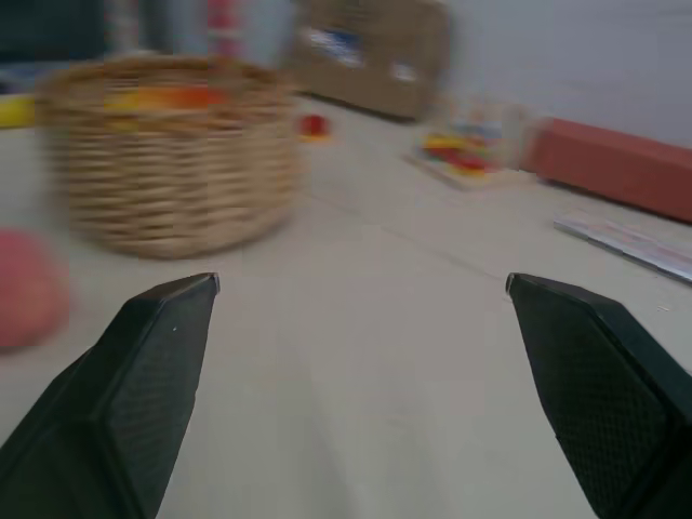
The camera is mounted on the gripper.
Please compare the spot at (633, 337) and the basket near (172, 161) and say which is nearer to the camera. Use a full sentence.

Between the spot at (633, 337) and the basket near (172, 161), the one more in the foreground is the spot at (633, 337).

